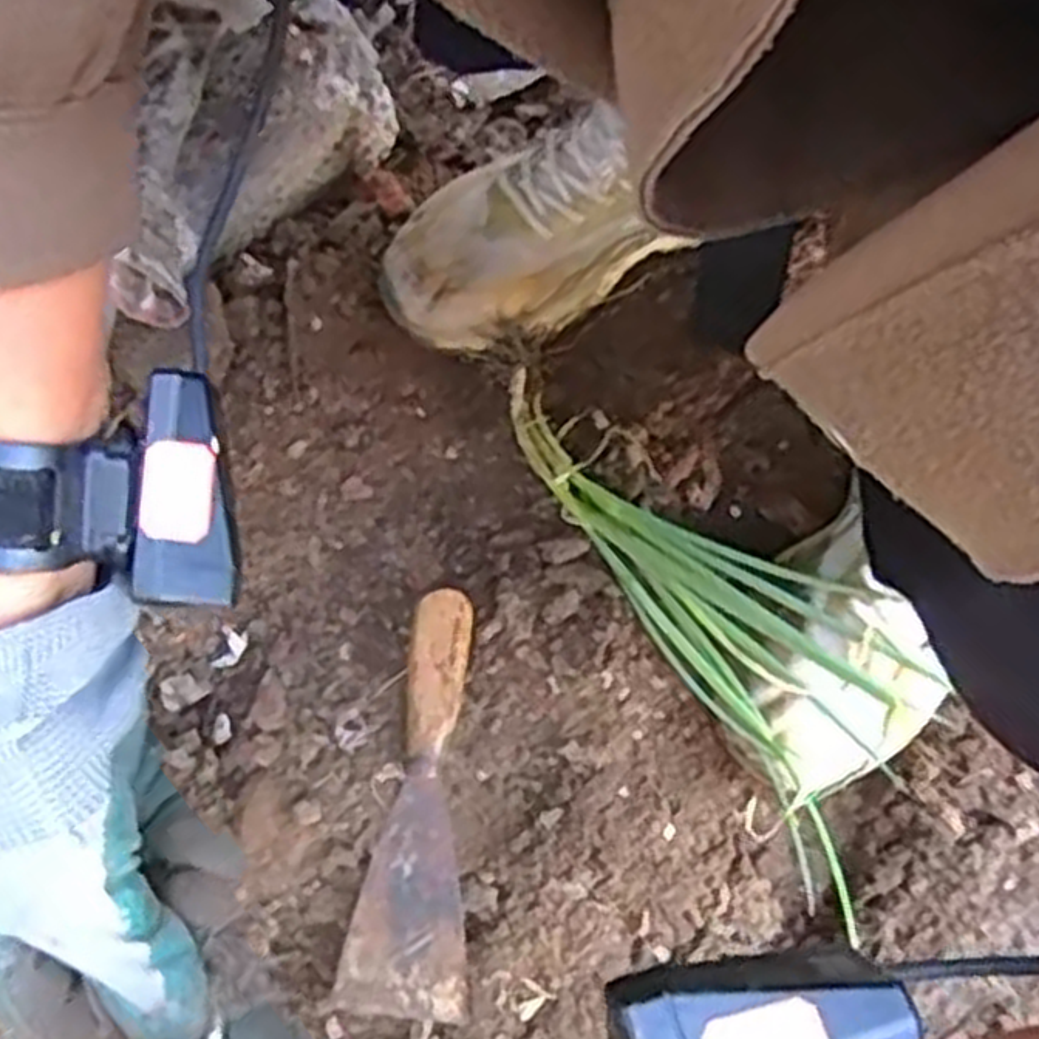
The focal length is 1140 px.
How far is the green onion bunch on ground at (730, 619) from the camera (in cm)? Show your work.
Edge pixels: (509, 384), (855, 921)
True span ≈ 32.0 cm
Apparent span = √((855 - 509)² + (921 - 384)²) = 639 px
Distance = focal length · true span / apparent span = 1140 · 32.0 / 639 = 57.1 cm
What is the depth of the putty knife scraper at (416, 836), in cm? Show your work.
Edge pixels: (430, 591), (422, 1022)
True span ≈ 20.0 cm
Apparent span = √((430 - 422)² + (1022 - 591)²) = 431 px
Distance = focal length · true span / apparent span = 1140 · 20.0 / 431 = 52.9 cm
